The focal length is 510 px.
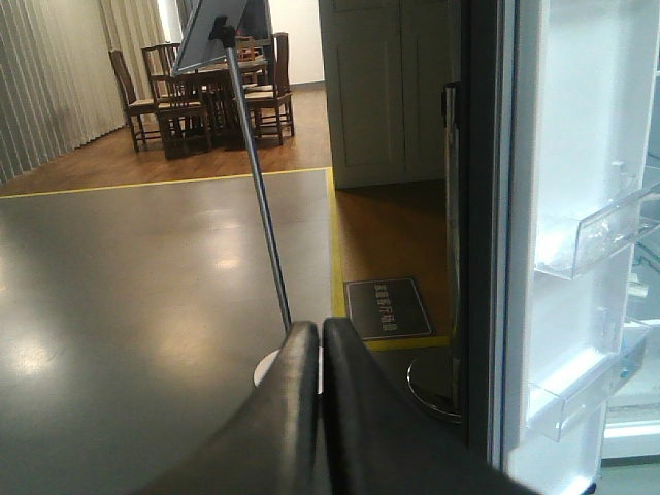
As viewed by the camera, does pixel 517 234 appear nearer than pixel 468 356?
Yes

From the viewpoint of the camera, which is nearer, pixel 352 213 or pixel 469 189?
pixel 469 189

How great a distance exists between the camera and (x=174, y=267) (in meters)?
2.552

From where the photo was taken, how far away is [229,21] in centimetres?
127.7

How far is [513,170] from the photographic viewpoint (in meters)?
0.656

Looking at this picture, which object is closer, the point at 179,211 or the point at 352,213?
the point at 352,213

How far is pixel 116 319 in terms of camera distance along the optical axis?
212.2cm

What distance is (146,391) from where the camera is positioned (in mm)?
1659

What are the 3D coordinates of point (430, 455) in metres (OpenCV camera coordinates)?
(0.014, 0.030, 0.066)

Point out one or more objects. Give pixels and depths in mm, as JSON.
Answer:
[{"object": "door", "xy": [557, 257], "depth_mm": 709}]

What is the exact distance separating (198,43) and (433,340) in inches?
47.18

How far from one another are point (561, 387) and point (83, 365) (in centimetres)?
160.0

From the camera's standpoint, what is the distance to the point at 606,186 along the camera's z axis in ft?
2.704

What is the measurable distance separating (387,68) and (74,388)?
2.558 meters

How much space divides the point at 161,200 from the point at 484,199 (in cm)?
327.5

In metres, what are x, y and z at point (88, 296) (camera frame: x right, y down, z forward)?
(-1.054, 0.327, 2.351)

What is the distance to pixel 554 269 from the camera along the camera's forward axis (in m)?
0.690

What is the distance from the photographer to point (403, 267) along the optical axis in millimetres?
2288
